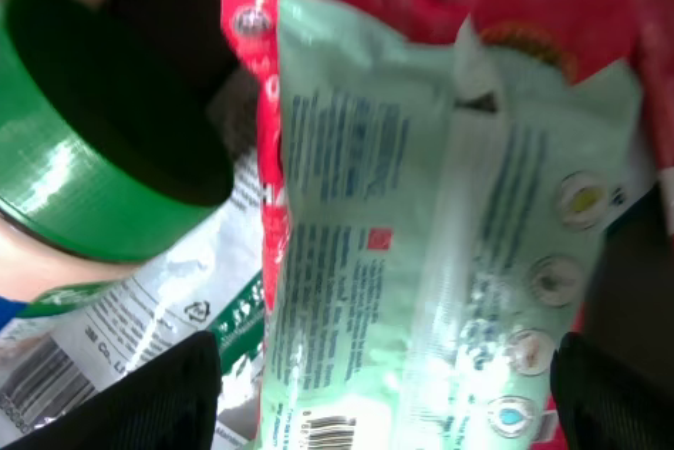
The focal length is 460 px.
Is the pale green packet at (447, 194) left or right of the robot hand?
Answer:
Right
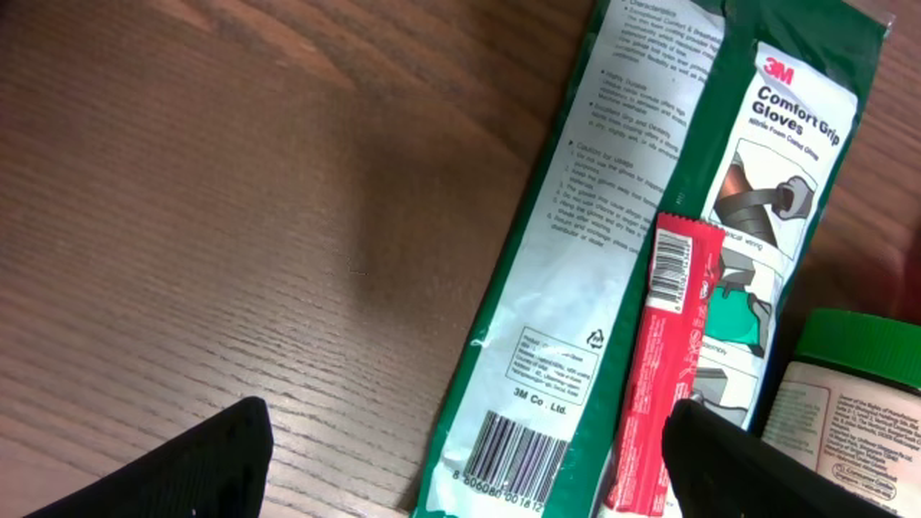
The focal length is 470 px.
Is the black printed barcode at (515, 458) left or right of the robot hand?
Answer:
Right
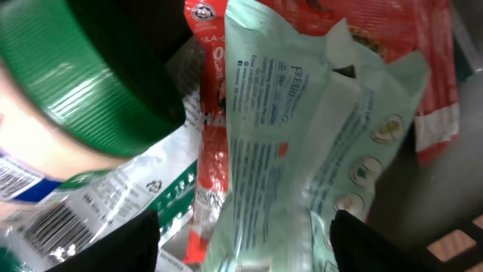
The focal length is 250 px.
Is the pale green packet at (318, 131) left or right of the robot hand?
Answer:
Right
